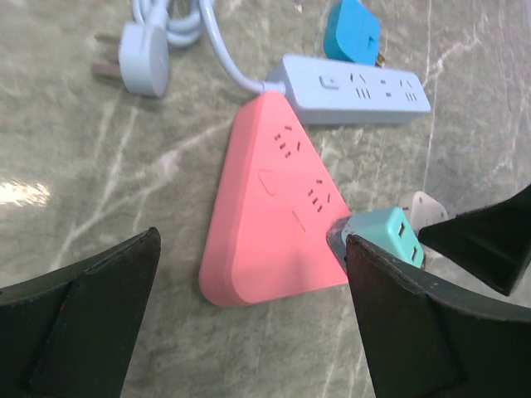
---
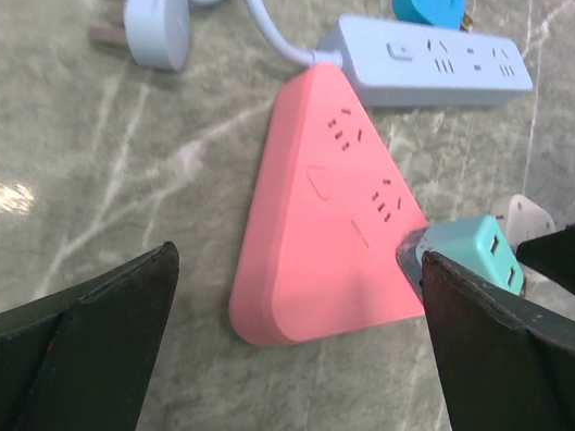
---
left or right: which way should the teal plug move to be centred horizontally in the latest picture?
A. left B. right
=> A
